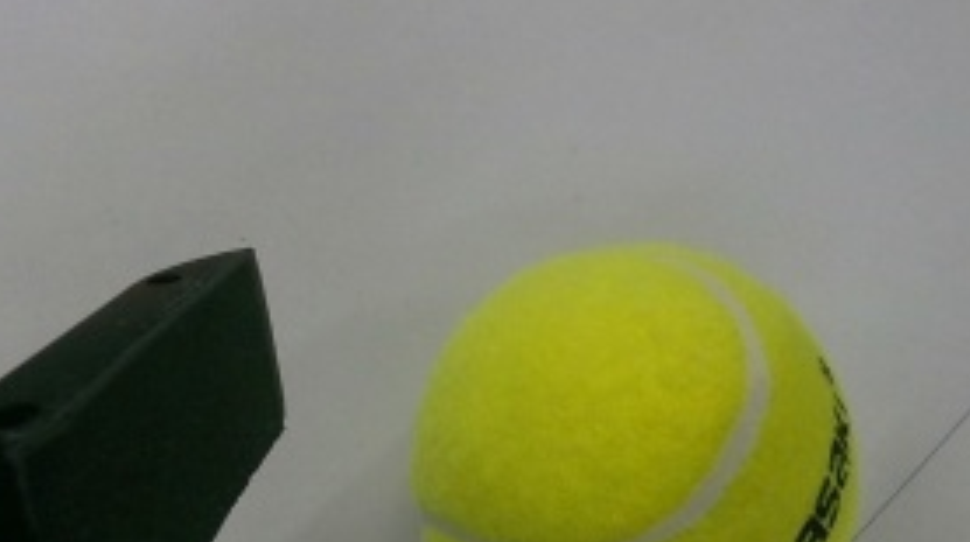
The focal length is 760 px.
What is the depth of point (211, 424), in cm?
7.7
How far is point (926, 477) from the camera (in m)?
0.157
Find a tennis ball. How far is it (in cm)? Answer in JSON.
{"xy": [635, 452], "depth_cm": 8.5}
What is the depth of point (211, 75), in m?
0.161
